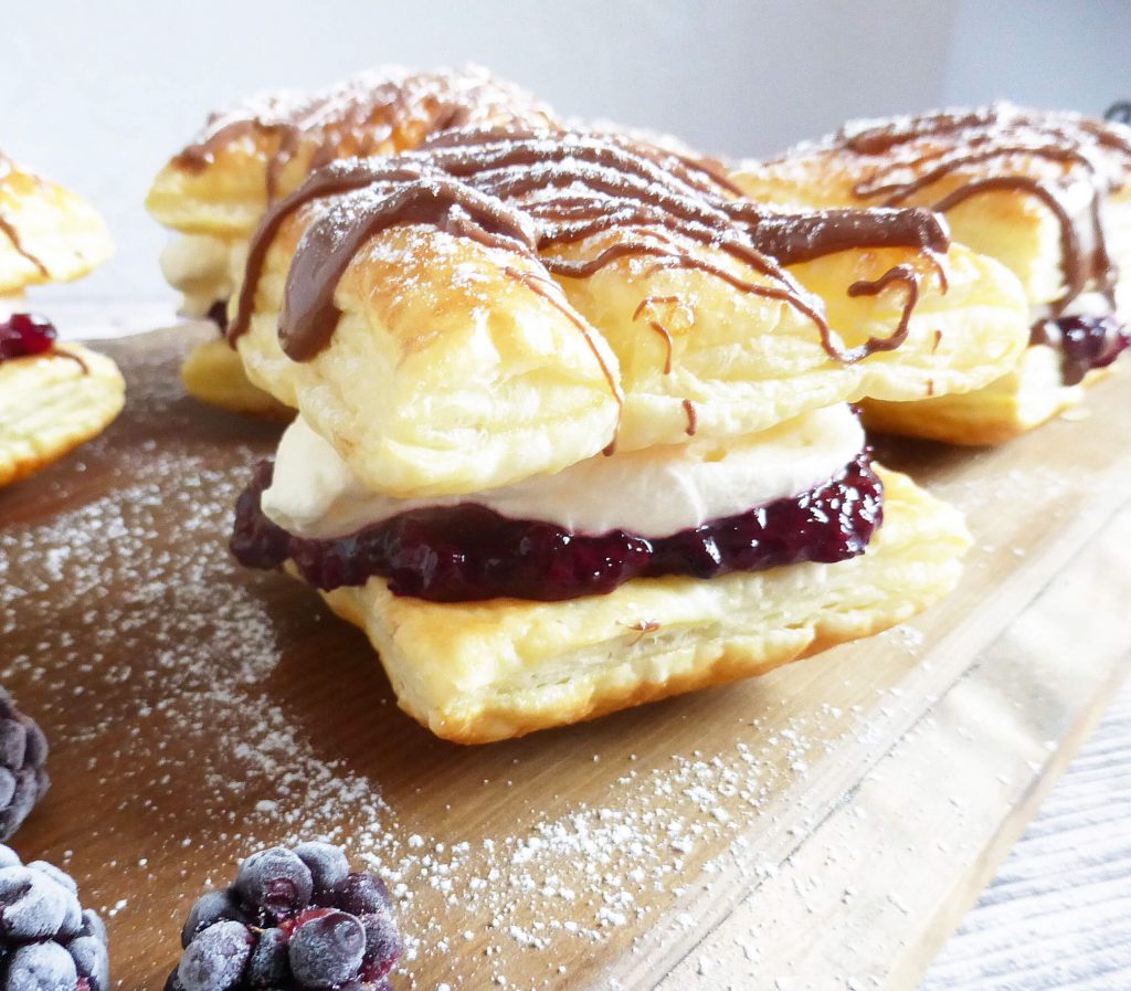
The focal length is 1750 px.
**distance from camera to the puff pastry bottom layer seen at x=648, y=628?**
21.0 cm

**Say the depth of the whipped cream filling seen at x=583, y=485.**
21.3 cm

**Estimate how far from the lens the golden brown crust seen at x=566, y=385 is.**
19.6 cm

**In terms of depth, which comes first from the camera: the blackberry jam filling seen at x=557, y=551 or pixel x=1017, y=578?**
the blackberry jam filling seen at x=557, y=551

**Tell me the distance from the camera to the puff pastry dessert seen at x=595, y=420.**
19.7 cm

